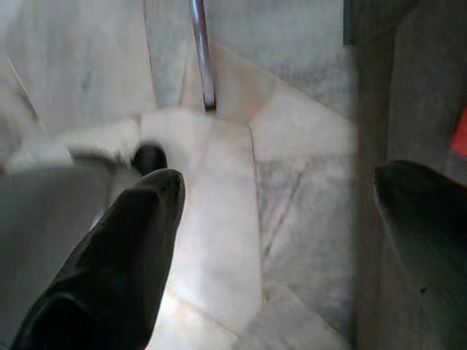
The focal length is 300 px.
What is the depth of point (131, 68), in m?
0.593
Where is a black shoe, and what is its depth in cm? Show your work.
Location: (149, 160)
Endpoints: (131, 164), (164, 152)
Span in pixels = √((164 − 131)² + (164 − 152)²) = 35 px
True span ≈ 7.4 cm
Distance = focal length × true span ÷ span in pixels = 300 × 7.4 ÷ 35 = 63.4 cm
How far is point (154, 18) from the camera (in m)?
0.580
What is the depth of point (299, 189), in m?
0.662
